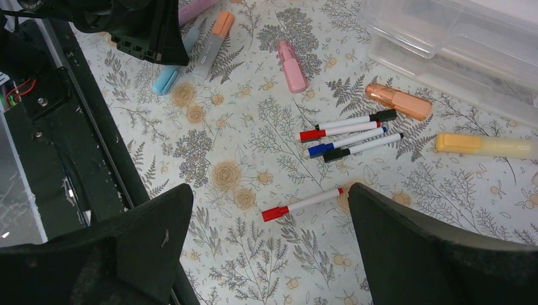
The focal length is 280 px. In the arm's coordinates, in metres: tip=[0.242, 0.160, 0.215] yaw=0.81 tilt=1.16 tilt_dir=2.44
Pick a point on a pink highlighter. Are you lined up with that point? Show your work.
Pink highlighter: at (295, 79)
Where the gripper would land, going straight down: (297, 215)
Offset right in the image ≈ 0.005 m
Offset up in the image ≈ 0.184 m
Image right, in the arm's axes = (cos(yaw), sin(yaw)) = (cos(0.81), sin(0.81)) = (0.689, 0.724)
Image up, in the arm's axes = (-sin(yaw), cos(yaw)) = (-0.724, 0.689)
Move = offset right × image right + offset up × image up = 0.005 × (0.689, 0.724) + 0.184 × (-0.724, 0.689) = (-0.130, 0.130) m
Target = tip + move = (0.242, 0.160) + (-0.130, 0.130) = (0.112, 0.290) m
Distance to move = √((-0.130)² + 0.130²) = 0.184 m
Lined up (within 0.02 m)? 0.184 ≥ 0.02, so no
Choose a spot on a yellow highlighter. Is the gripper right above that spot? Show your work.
Yellow highlighter: at (467, 144)
Where the gripper would land, going straight down: (297, 215)
Offset right in the image ≈ 0.208 m
Offset up in the image ≈ 0.078 m
Image right, in the arm's axes = (cos(yaw), sin(yaw)) = (cos(0.81), sin(0.81)) = (0.689, 0.724)
Image up, in the arm's axes = (-sin(yaw), cos(yaw)) = (-0.724, 0.689)
Move = offset right × image right + offset up × image up = 0.208 × (0.689, 0.724) + 0.078 × (-0.724, 0.689) = (0.087, 0.204) m
Target = tip + move = (0.242, 0.160) + (0.087, 0.204) = (0.329, 0.364) m
Distance to move = √(0.087² + 0.204²) = 0.222 m
Lined up (within 0.02 m)? 0.222 ≥ 0.02, so no
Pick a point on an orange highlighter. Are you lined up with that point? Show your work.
Orange highlighter: at (413, 106)
Where the gripper would land, going straight down: (297, 215)
Offset right in the image ≈ 0.155 m
Offset up in the image ≈ 0.133 m
Image right, in the arm's axes = (cos(yaw), sin(yaw)) = (cos(0.81), sin(0.81)) = (0.689, 0.724)
Image up, in the arm's axes = (-sin(yaw), cos(yaw)) = (-0.724, 0.689)
Move = offset right × image right + offset up × image up = 0.155 × (0.689, 0.724) + 0.133 × (-0.724, 0.689) = (0.011, 0.204) m
Target = tip + move = (0.242, 0.160) + (0.011, 0.204) = (0.253, 0.364) m
Distance to move = √(0.011² + 0.204²) = 0.204 m
Lined up (within 0.02 m)? 0.204 ≥ 0.02, so no
